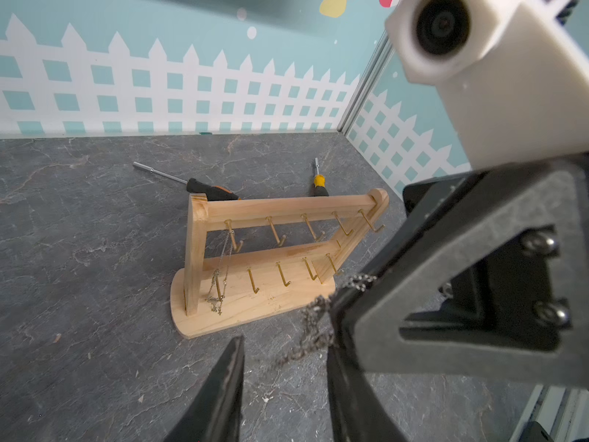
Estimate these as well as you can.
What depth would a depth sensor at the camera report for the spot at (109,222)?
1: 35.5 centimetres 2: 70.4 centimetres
1
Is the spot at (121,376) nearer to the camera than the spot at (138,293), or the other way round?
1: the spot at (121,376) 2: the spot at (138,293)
1
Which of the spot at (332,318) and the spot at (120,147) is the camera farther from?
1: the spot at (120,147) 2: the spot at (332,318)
1
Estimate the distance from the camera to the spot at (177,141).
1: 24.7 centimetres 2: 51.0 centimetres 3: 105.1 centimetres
2
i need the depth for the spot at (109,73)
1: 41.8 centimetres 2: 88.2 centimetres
1
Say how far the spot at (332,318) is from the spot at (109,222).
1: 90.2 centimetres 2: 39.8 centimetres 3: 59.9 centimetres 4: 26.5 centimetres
2
